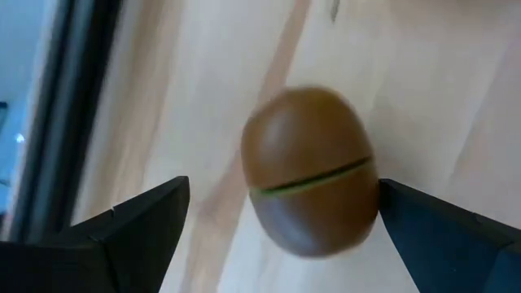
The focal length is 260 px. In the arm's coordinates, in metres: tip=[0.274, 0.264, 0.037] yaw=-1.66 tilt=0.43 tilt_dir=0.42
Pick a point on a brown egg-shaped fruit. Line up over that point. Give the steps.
Brown egg-shaped fruit: at (309, 170)
Going straight down, the gripper lands at: (286, 194)
Offset right in the image ≈ 0.010 m
Offset up in the image ≈ 0.010 m
Image right, in the arm's axes = (cos(yaw), sin(yaw)) = (cos(-1.66), sin(-1.66)) = (-0.089, -0.996)
Image up, in the arm's axes = (-sin(yaw), cos(yaw)) = (0.996, -0.089)
Move = offset right · image right + offset up · image up = 0.010 · (-0.089, -0.996) + 0.010 · (0.996, -0.089) = (0.009, -0.011) m
Goal = tip + move = (0.274, 0.264) + (0.009, -0.011) = (0.283, 0.253) m
Length of the move = √(0.009² + (-0.011)²) = 0.014 m
Already lined up (within 0.02 m)? 0.014 < 0.02, so yes
